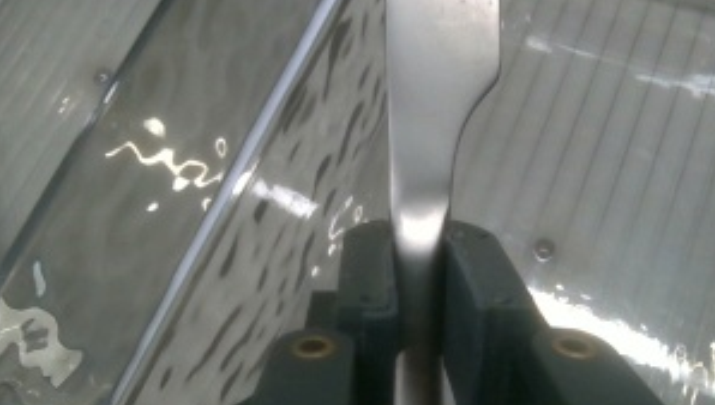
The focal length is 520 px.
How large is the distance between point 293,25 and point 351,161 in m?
0.07

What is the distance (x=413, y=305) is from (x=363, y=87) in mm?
99

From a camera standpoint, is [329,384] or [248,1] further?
[248,1]

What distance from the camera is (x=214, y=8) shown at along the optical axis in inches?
6.47

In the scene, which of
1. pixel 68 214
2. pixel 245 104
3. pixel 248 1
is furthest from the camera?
pixel 245 104

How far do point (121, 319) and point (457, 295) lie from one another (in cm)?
13.4

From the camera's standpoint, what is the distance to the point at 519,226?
189 millimetres

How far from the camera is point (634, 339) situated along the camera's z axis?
0.17 metres

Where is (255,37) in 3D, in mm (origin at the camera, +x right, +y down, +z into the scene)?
(-37, -59, 192)

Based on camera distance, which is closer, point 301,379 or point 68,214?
point 301,379

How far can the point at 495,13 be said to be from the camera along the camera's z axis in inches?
3.72

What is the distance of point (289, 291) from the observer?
181 mm

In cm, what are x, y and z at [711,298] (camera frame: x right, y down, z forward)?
(12.0, 3.3, 17.2)

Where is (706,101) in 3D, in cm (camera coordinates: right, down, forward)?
(13.2, -3.8, 19.5)

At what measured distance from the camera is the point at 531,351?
6.7cm

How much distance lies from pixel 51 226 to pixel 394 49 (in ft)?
0.32

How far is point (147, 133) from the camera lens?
155 mm

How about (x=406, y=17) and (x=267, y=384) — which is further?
(x=406, y=17)

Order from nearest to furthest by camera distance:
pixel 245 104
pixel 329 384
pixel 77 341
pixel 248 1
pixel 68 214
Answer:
pixel 329 384
pixel 68 214
pixel 77 341
pixel 248 1
pixel 245 104

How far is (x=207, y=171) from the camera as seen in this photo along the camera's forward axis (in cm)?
19.3

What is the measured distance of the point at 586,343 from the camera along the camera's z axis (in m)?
0.07

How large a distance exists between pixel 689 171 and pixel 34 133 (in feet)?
0.87

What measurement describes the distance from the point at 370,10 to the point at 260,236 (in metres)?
0.07
